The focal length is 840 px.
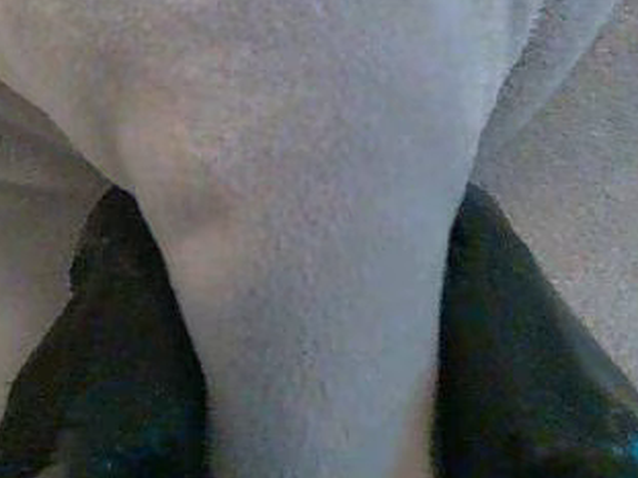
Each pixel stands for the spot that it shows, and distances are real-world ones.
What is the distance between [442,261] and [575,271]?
4.3 cm

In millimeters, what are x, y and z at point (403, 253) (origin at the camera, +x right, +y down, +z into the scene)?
(6, 1, 64)

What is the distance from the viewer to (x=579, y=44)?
0.10 m

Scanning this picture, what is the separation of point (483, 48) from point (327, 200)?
0.02 metres

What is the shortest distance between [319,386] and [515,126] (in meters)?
0.05

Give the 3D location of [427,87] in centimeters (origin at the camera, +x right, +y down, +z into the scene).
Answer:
(0.8, -1.2, 6.5)

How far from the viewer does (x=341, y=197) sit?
2.39 inches

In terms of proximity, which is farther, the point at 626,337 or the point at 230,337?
the point at 626,337

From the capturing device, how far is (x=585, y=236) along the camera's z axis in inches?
4.17

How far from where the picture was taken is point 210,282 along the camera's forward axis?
2.45 inches

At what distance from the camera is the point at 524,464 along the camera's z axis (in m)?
0.06

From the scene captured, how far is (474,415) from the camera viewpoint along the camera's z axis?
6.3 cm

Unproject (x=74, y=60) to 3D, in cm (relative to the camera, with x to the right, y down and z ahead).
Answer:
(-1.8, -1.3, 6.0)

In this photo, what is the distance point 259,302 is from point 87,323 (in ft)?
0.04

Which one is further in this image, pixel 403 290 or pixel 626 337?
pixel 626 337

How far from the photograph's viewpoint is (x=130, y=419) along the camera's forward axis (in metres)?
0.06

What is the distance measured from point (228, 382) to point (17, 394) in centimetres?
1.6

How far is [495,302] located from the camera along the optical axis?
66 mm

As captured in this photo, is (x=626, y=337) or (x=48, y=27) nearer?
(x=48, y=27)

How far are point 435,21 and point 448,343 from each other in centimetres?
2.5

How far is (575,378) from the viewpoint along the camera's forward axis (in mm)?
64
